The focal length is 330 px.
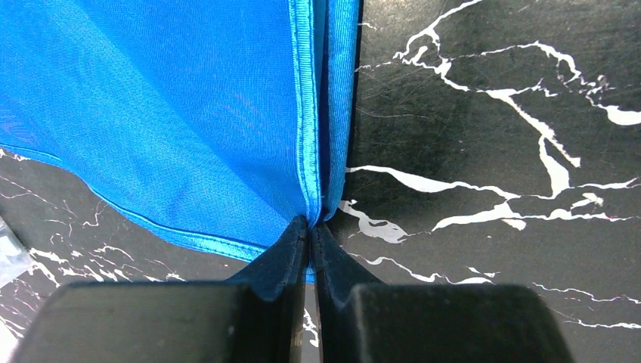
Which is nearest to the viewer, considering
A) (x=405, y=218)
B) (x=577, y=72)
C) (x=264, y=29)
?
(x=577, y=72)

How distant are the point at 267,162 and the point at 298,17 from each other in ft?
0.193

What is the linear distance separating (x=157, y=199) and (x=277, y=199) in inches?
2.99

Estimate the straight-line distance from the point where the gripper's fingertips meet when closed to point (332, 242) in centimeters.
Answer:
3.9

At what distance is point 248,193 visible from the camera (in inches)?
6.08

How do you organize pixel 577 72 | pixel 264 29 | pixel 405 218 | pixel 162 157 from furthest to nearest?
pixel 162 157 → pixel 405 218 → pixel 264 29 → pixel 577 72

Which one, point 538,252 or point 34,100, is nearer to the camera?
point 538,252

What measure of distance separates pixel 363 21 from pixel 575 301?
13.0 cm

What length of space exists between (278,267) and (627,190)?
10.8 cm

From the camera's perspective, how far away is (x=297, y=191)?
141mm

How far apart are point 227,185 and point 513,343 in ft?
0.461

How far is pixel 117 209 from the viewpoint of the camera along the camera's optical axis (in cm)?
19.5

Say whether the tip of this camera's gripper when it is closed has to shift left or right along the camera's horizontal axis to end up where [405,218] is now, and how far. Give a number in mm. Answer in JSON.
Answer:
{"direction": "right", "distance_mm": 39}

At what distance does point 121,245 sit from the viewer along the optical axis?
224mm

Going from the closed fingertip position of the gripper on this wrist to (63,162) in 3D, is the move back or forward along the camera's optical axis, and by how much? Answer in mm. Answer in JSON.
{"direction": "forward", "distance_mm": 43}

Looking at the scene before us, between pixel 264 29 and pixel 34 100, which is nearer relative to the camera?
pixel 264 29

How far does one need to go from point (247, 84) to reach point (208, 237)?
3.67 inches

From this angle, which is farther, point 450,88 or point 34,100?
point 34,100

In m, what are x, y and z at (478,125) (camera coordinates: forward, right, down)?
(0.105, 0.053, -0.019)

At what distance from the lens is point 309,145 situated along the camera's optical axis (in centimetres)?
12.2

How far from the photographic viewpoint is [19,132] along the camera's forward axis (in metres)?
0.195

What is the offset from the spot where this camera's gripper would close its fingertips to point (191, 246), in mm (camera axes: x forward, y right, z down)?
(36, -67, 17)

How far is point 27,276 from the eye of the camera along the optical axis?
0.319 metres

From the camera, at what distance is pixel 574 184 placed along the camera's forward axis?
0.340 ft

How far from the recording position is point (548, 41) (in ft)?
0.289

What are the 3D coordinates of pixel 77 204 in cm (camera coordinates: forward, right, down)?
(21.9, -16.1, 1.4)

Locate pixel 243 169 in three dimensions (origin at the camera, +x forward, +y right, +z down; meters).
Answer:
(0.147, -0.032, -0.007)
